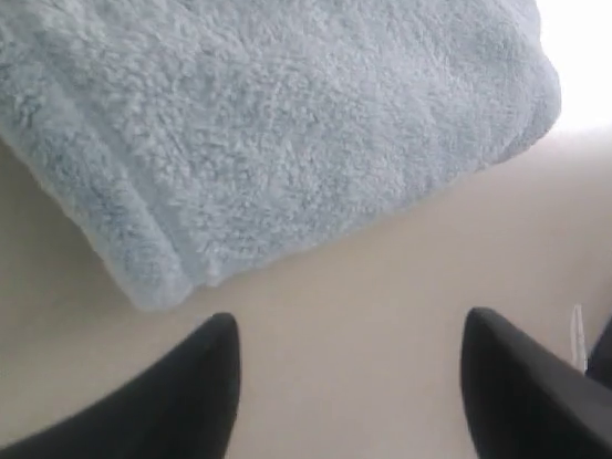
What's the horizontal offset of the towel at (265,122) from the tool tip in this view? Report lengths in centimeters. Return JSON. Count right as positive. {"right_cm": -2.8}
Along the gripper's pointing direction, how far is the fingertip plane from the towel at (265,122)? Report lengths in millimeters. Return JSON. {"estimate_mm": 67}
